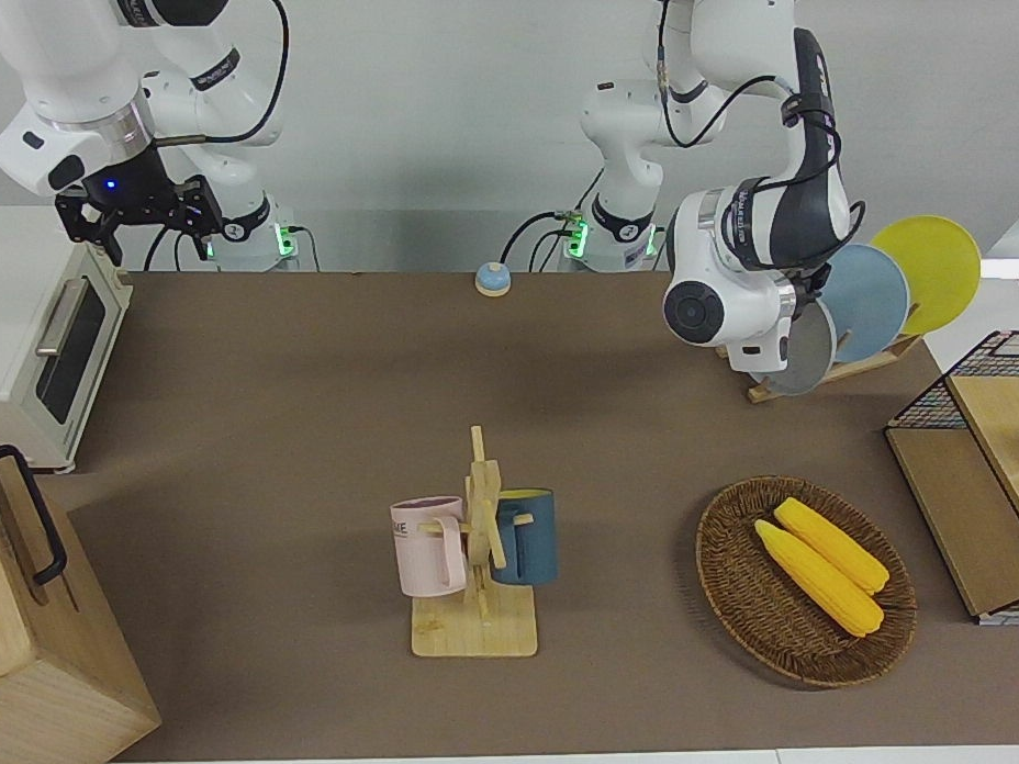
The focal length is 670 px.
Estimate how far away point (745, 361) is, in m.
0.857
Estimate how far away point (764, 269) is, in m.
0.735
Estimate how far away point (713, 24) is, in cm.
76.0
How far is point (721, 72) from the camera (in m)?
0.767
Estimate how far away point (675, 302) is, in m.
0.749
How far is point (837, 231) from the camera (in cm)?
67.6
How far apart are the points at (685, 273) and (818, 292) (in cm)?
34.3
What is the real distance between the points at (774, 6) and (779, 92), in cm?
10.0
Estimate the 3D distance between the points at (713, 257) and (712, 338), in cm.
8.9
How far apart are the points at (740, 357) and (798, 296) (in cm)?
10.2
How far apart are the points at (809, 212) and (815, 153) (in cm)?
6.8
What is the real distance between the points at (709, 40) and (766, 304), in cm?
30.8
